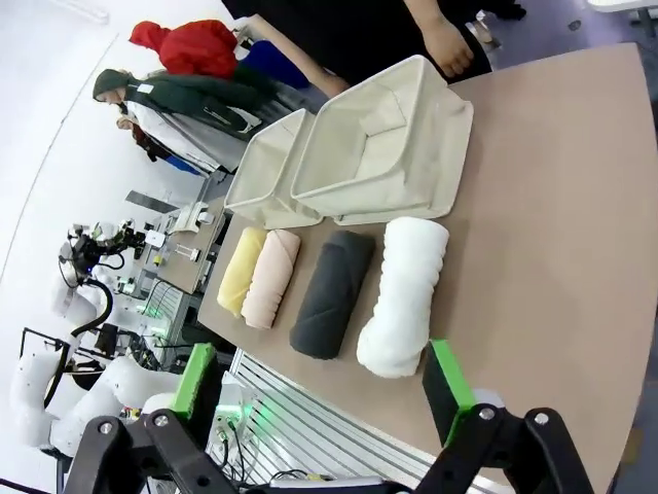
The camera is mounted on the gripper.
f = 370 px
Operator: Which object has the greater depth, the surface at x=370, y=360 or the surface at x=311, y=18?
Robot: The surface at x=311, y=18
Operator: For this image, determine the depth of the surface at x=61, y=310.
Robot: 903 millimeters
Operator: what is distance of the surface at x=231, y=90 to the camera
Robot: 2159 millimeters
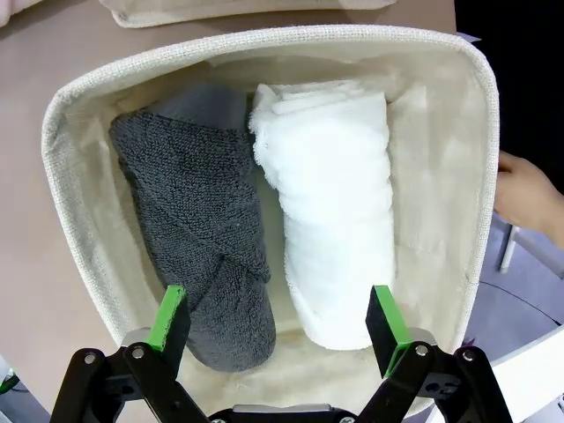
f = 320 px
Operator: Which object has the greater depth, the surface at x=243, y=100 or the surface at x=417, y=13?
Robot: The surface at x=417, y=13
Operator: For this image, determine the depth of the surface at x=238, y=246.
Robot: 190 millimeters
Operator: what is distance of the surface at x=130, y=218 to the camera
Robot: 177 millimeters
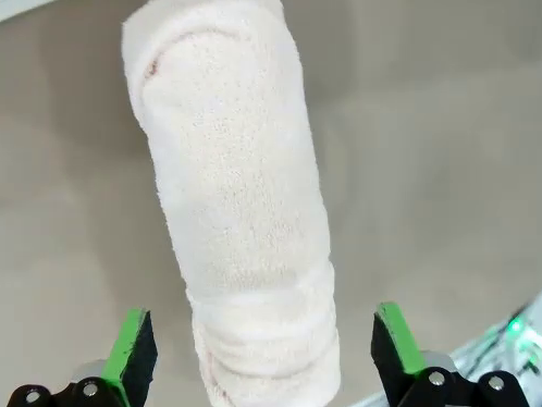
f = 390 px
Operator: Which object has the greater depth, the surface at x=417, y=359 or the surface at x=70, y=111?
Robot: The surface at x=70, y=111
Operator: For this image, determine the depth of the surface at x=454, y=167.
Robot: 262 millimeters
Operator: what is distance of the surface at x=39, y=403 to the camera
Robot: 81 millimeters
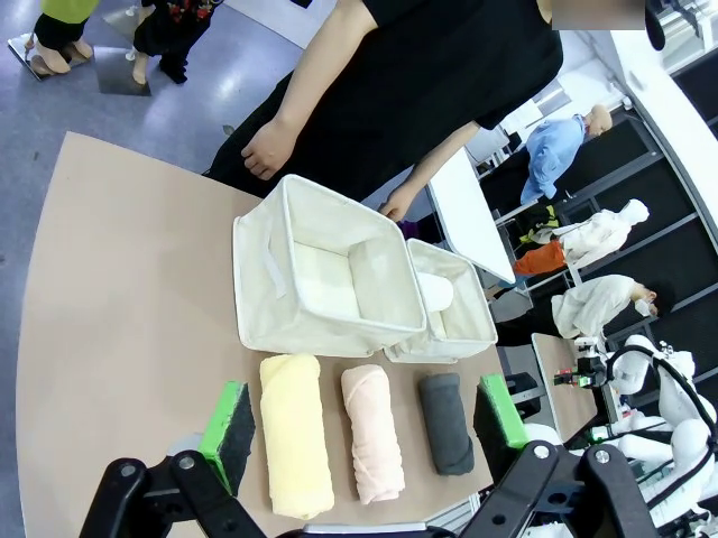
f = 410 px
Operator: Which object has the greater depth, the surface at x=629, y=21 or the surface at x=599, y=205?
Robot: The surface at x=599, y=205
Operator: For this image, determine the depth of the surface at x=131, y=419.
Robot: 383 millimeters
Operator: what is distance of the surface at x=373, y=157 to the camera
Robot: 799 millimeters
